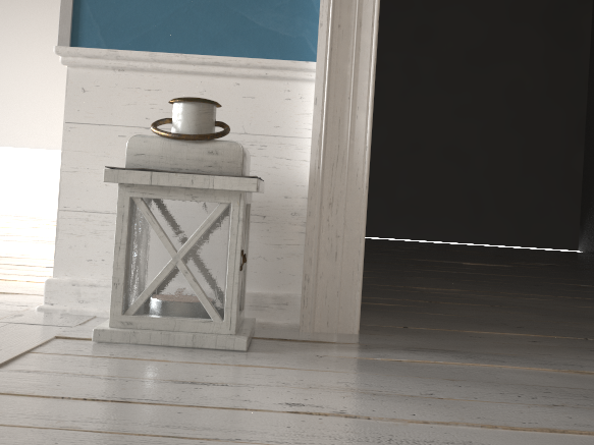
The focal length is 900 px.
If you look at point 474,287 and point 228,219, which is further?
point 474,287

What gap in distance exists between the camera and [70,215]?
2.03 m

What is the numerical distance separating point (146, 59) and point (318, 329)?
2.33ft

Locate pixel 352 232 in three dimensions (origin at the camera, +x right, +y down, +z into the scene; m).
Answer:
(0.12, 0.02, 1.99)

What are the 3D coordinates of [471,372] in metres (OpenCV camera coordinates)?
(0.31, 0.27, 1.62)

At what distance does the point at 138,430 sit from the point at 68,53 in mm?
1148

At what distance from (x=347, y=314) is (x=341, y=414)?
0.77 metres

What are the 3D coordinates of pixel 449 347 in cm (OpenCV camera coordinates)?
(32, 26, 188)

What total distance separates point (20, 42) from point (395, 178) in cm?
357

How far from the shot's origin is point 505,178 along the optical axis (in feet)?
26.2

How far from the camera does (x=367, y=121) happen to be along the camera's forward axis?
1987mm

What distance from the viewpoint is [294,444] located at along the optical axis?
3.53ft

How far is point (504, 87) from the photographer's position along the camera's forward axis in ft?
26.1

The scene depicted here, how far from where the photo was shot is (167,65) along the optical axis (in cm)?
200

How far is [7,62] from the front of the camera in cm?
807

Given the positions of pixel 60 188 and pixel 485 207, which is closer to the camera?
pixel 60 188

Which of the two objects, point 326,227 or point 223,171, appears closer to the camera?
point 223,171

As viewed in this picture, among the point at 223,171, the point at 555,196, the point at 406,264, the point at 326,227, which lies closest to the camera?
the point at 223,171

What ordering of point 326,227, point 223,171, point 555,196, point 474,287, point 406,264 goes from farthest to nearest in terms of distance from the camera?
1. point 555,196
2. point 406,264
3. point 474,287
4. point 326,227
5. point 223,171

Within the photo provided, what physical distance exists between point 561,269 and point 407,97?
3331 millimetres

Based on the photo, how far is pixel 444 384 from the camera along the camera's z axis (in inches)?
58.5

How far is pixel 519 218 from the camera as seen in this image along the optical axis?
26.2 ft

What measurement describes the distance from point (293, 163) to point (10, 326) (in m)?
0.69
